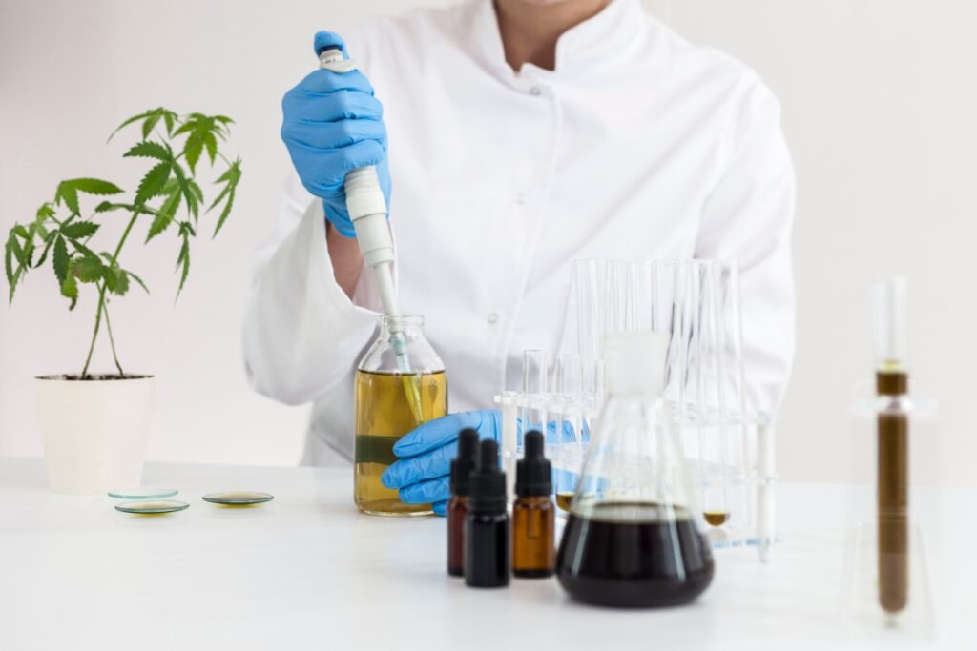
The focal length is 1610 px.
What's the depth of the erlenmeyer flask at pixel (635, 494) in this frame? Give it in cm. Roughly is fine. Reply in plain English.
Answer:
It's 85 cm away.
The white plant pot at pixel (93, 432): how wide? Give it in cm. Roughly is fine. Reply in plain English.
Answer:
Best guess: 8 cm.
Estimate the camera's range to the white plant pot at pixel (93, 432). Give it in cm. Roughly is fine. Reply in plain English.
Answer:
The depth is 114 cm.
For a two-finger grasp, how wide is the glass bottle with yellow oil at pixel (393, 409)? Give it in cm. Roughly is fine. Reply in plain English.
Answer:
Somewhere near 6 cm.
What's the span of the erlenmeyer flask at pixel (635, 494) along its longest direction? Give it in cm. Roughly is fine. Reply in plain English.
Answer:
Probably 14 cm.
